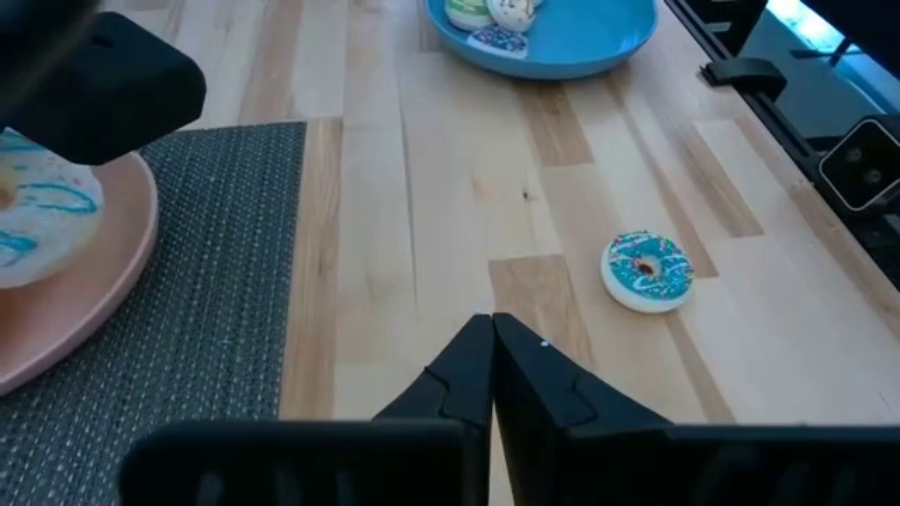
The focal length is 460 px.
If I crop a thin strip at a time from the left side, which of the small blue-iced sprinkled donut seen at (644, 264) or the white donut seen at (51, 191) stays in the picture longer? The small blue-iced sprinkled donut
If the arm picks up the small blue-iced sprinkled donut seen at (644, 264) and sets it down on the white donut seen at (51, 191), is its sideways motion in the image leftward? Yes
